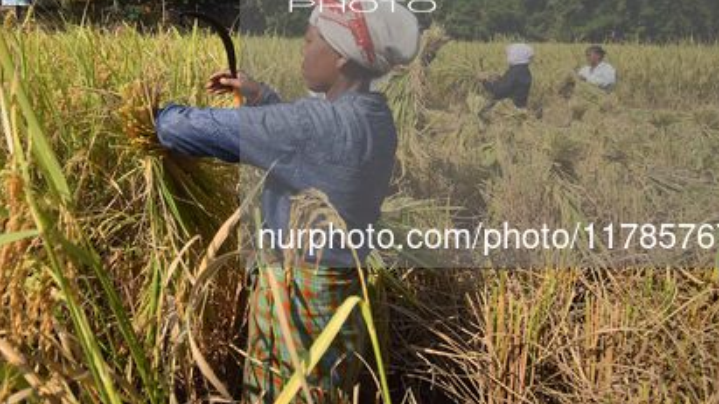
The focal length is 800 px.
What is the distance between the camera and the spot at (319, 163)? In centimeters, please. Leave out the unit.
177.8
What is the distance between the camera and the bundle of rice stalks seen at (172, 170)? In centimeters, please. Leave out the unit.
205.0
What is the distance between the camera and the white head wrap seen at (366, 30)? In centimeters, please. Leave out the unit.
173.7
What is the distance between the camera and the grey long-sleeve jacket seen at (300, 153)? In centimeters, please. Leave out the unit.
177.4
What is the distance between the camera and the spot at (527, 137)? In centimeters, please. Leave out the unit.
283.3
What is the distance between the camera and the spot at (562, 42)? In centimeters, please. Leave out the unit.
247.2
